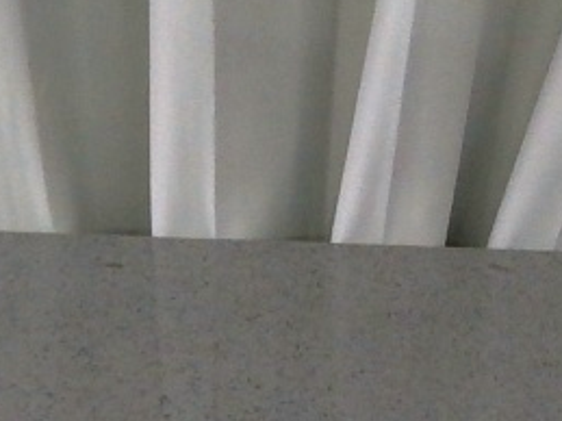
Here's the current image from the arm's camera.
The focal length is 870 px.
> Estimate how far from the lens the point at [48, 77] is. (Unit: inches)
about 23.3 in
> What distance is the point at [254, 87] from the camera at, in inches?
about 23.3 in
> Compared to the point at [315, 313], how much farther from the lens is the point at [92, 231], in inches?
about 4.1 in
